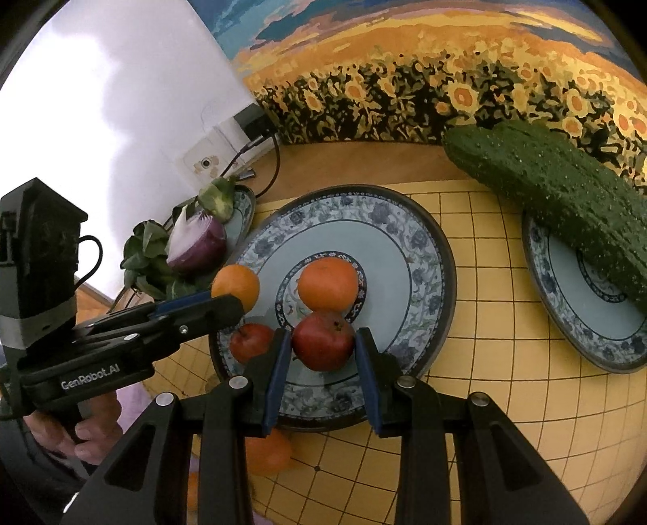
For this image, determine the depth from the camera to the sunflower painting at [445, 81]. 143 millimeters
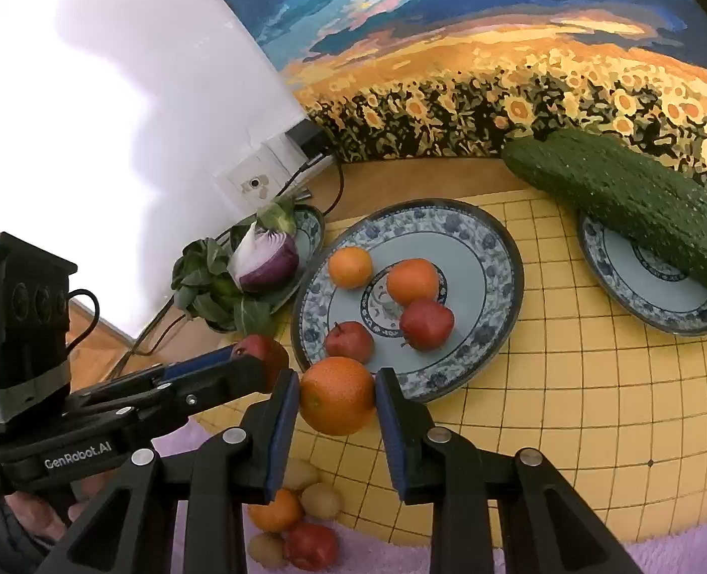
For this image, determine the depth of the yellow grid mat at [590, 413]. 119 millimeters
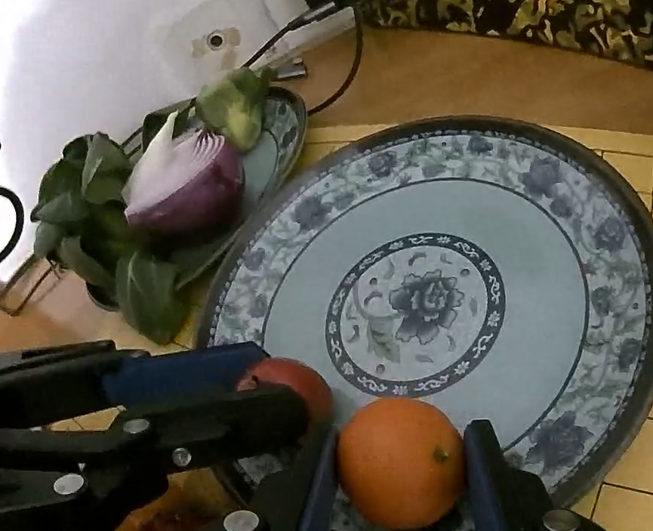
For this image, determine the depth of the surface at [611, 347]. 115 millimeters
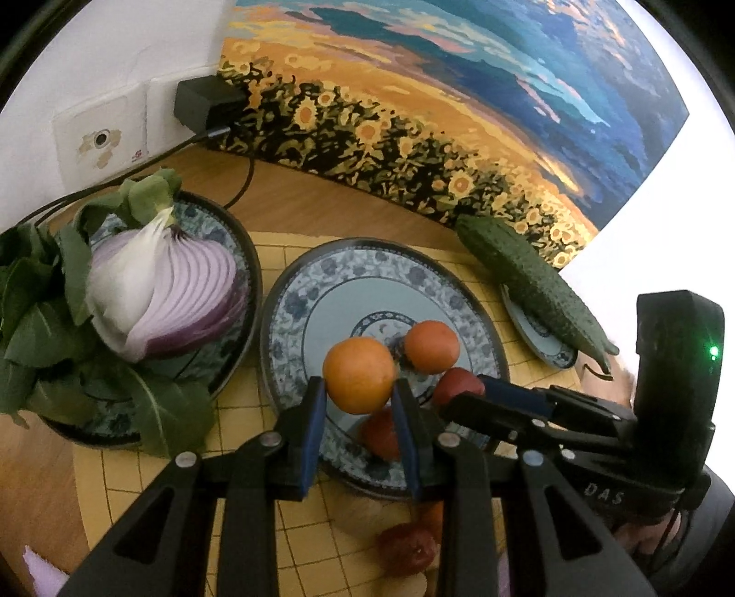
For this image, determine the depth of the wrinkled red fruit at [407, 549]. 90 millimeters
